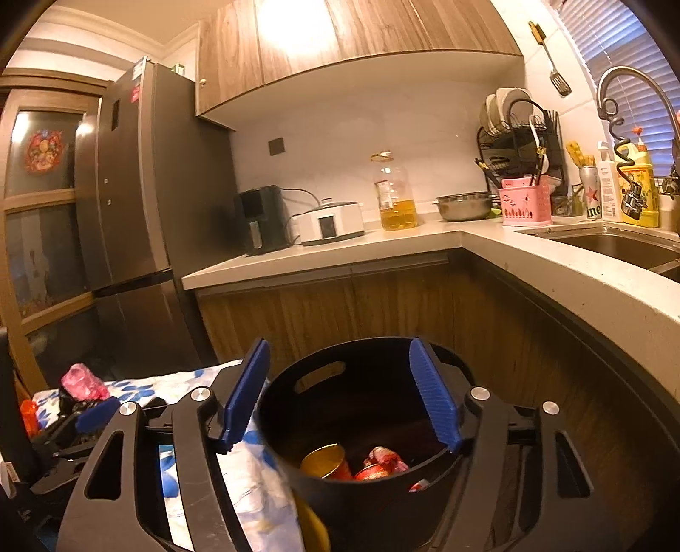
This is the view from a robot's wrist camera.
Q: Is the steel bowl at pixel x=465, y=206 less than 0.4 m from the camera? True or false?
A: False
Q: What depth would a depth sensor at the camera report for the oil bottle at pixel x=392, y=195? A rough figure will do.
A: Approx. 1.02 m
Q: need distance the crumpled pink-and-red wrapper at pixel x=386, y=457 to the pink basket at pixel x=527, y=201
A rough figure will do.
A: Approx. 0.67 m
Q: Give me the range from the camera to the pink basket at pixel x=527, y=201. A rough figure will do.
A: Approx. 0.54 m
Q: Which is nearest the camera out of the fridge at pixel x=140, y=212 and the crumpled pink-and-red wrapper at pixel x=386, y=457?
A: The crumpled pink-and-red wrapper
